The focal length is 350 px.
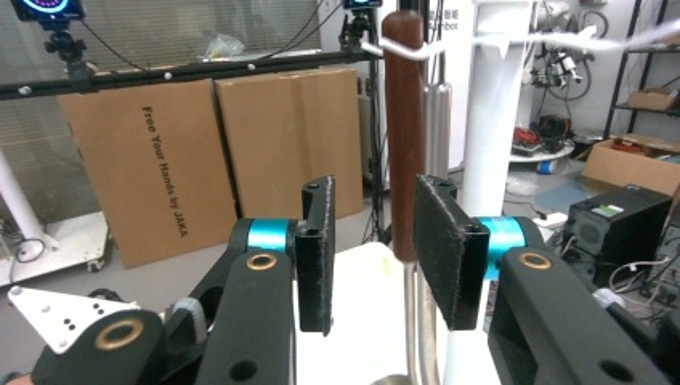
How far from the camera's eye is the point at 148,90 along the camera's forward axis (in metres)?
1.646

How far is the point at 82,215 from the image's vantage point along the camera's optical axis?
2.411 meters

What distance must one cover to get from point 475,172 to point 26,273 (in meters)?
2.427

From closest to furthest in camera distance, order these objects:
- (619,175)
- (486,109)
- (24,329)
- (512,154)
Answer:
1. (486,109)
2. (24,329)
3. (619,175)
4. (512,154)

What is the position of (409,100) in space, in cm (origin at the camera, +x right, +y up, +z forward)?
(3.1, 4.1, 15.6)

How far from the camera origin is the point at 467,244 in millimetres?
72

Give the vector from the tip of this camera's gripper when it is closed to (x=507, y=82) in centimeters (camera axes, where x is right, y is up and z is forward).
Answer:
(5.8, 5.0, 2.6)

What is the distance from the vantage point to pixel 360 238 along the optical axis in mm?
2059

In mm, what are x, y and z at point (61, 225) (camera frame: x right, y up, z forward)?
(-1847, -226, 2292)

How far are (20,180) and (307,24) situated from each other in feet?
7.106

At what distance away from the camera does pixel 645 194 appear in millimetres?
1468

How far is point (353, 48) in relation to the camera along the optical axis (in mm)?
1240

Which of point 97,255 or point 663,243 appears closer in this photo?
point 663,243

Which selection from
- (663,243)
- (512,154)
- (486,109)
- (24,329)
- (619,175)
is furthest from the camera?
(512,154)

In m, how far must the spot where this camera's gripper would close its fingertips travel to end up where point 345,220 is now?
2.163

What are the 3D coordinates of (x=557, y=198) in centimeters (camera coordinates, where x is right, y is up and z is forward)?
(143.2, -4.5, 229.1)

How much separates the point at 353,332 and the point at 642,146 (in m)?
2.623

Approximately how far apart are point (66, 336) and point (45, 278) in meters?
2.151

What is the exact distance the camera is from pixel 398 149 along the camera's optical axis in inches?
6.56

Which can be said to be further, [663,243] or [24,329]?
[24,329]

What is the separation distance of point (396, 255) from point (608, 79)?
3.415 m

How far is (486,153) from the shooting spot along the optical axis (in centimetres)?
15.2

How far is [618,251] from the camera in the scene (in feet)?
4.554

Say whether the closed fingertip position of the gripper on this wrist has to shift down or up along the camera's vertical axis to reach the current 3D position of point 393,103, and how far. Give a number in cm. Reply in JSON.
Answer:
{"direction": "up", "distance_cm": 4.7}

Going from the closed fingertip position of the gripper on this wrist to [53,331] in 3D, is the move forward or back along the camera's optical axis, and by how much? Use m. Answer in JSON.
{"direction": "forward", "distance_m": 0.158}

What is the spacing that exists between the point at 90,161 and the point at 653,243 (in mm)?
2536

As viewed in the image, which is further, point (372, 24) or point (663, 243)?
point (663, 243)
